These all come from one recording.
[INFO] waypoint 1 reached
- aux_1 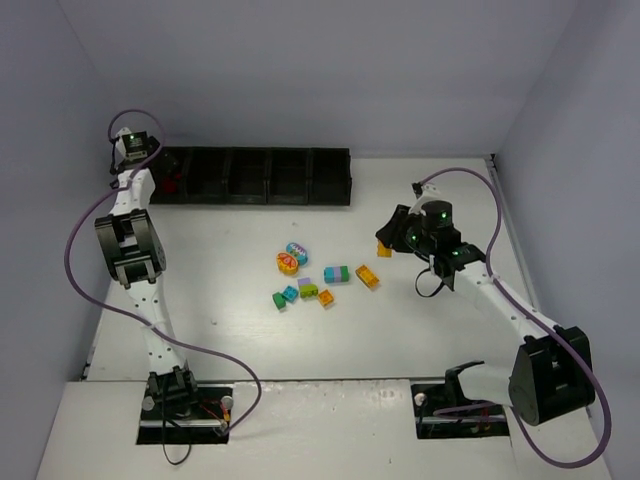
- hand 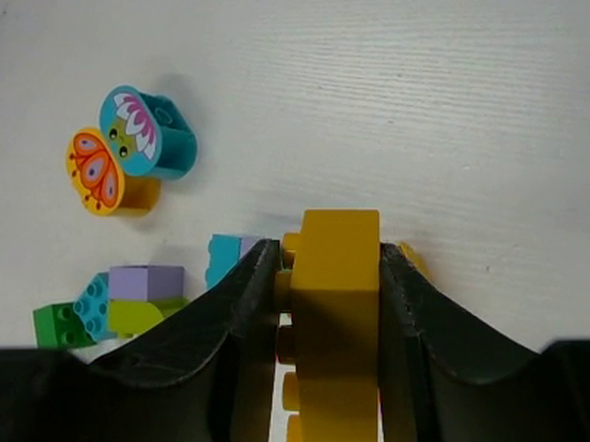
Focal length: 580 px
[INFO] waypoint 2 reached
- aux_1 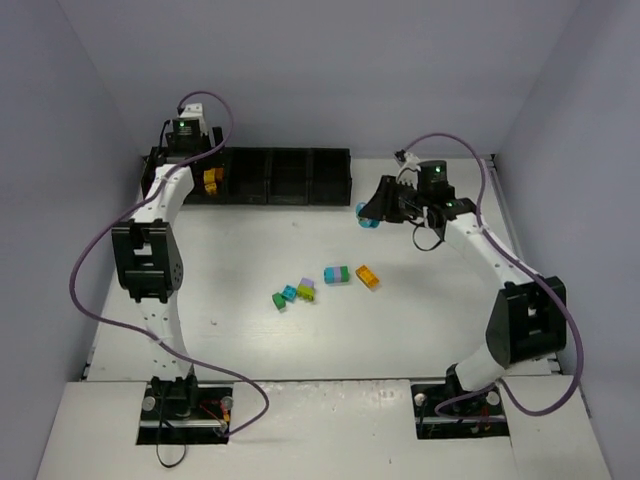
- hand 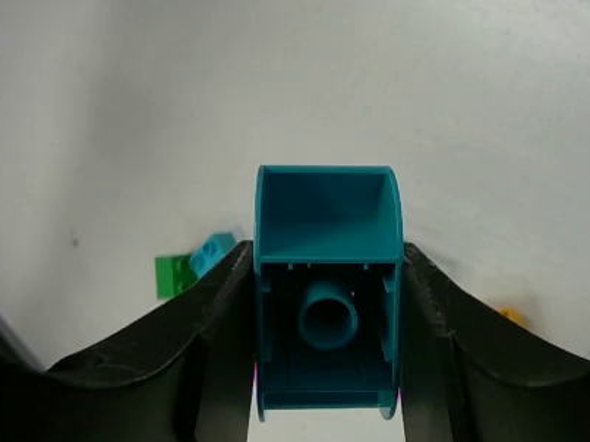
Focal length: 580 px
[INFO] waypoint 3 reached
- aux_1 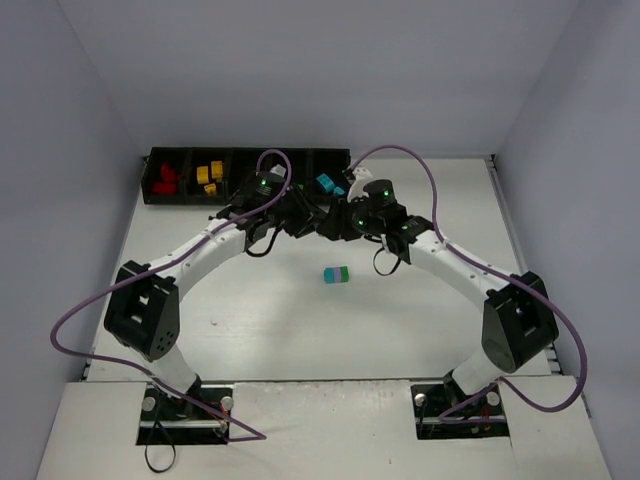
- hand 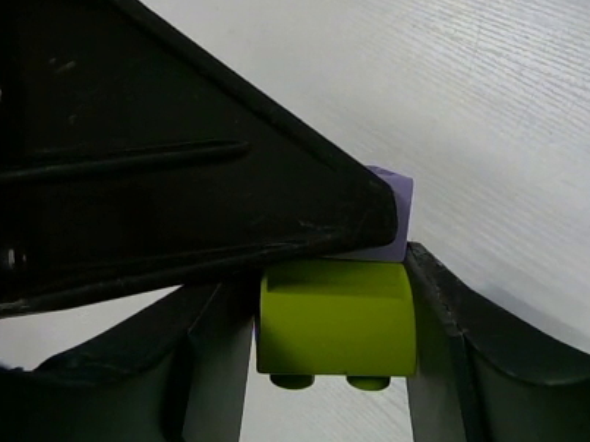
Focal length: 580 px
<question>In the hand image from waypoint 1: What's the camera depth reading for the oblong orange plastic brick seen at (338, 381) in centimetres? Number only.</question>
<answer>13.4</answer>
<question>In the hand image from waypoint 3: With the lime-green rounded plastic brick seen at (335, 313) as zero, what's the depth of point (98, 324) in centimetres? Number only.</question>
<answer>32.6</answer>
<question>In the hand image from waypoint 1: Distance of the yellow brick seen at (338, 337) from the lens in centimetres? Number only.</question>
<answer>12.8</answer>
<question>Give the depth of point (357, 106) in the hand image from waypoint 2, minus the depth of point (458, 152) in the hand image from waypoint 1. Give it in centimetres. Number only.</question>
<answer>7.0</answer>
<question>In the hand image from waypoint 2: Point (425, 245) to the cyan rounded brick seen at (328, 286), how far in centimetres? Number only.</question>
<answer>20.9</answer>
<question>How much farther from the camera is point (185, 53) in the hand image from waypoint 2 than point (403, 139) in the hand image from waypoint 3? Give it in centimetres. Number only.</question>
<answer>12.9</answer>
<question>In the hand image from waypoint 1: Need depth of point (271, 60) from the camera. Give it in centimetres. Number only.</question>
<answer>34.1</answer>
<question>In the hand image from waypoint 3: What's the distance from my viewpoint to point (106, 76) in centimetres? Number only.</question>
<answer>10.4</answer>
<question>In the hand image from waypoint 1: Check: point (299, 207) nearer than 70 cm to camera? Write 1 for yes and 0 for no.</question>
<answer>1</answer>
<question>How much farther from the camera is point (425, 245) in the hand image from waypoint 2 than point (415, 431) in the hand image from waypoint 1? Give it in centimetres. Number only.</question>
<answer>25.6</answer>
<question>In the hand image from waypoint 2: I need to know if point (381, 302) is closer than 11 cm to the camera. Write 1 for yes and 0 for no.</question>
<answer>0</answer>
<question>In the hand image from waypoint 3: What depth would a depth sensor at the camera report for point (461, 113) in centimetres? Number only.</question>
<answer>30.3</answer>
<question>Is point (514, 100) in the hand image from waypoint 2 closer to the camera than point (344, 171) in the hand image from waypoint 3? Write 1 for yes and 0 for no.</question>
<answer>0</answer>
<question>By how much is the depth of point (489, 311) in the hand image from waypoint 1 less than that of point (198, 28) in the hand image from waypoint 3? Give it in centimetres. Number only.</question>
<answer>13.0</answer>
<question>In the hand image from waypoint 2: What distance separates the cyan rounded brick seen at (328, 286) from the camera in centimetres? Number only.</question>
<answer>13.2</answer>
